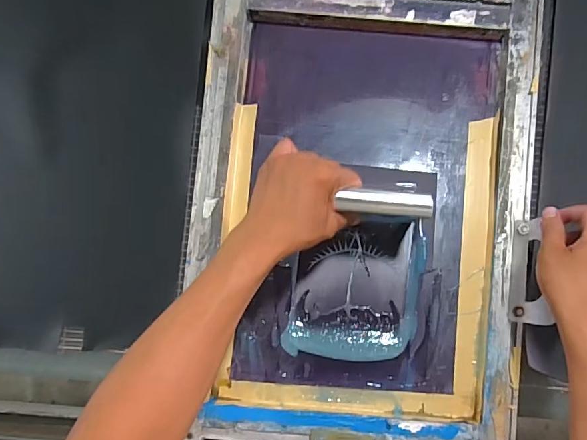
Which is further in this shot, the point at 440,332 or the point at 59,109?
the point at 59,109

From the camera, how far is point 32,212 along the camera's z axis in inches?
22.36

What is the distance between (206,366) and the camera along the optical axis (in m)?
0.336

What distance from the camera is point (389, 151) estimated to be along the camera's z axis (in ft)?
1.741

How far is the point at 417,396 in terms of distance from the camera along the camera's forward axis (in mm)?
475

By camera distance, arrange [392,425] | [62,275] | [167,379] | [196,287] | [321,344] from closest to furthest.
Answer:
[167,379]
[196,287]
[392,425]
[321,344]
[62,275]

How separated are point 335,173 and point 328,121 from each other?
180mm

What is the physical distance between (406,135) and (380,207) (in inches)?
6.30

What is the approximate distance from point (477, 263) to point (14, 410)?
1.932 feet

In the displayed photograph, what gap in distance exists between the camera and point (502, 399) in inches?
17.22

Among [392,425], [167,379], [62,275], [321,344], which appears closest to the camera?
[167,379]

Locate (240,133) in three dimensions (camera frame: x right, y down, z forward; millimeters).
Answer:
(-61, -104, 552)

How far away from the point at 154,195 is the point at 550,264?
478 millimetres

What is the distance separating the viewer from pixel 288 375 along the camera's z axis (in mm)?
495

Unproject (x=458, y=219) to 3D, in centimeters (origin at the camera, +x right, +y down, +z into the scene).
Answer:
(20.8, 0.1, 50.5)

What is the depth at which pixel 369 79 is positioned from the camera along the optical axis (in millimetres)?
552

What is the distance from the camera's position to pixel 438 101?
53.6cm

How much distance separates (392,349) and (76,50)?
1.799ft

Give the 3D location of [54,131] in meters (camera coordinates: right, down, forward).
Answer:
(-0.293, -0.105, 0.583)

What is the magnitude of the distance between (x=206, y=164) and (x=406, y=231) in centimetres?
25.5

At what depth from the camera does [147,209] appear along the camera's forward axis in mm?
576

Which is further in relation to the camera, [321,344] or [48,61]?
[48,61]

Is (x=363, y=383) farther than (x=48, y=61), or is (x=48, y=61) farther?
(x=48, y=61)
